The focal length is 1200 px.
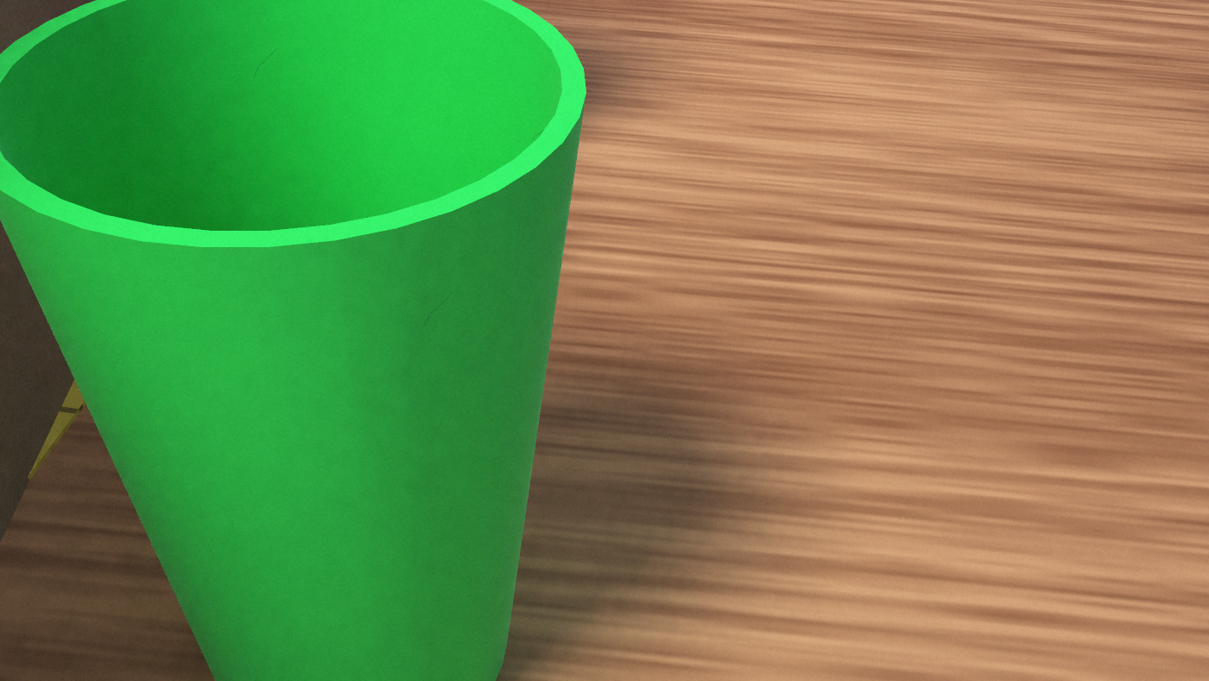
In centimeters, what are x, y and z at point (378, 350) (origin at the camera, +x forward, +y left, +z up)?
(13.6, 2.5, -0.1)

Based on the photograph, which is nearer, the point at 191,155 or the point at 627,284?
the point at 191,155

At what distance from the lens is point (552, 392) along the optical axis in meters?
0.27

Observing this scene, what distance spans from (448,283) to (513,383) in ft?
0.09

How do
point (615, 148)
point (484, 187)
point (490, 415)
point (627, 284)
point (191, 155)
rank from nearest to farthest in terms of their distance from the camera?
1. point (484, 187)
2. point (490, 415)
3. point (191, 155)
4. point (627, 284)
5. point (615, 148)

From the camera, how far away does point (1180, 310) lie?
30.8cm

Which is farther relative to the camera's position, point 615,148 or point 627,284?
point 615,148

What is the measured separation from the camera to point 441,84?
0.596ft

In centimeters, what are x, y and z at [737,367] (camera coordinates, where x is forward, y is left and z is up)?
(28.3, -3.1, -0.6)

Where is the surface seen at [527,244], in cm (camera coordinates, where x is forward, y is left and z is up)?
(14.3, 0.9, 1.1)

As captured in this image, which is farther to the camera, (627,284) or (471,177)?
(627,284)

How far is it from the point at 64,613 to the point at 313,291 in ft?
0.42

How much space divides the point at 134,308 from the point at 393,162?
0.07m

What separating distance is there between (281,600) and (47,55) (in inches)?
3.08

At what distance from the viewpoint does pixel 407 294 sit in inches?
5.19

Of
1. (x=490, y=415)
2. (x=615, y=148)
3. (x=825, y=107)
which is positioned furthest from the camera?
(x=825, y=107)

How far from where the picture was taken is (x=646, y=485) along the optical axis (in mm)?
252

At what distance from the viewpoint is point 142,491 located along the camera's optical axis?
0.523 ft

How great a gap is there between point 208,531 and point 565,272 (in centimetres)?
16.5

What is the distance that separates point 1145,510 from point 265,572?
0.601ft

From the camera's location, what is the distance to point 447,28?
0.18 m

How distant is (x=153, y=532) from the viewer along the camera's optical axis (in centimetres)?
16.9

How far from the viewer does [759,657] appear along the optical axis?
0.22m
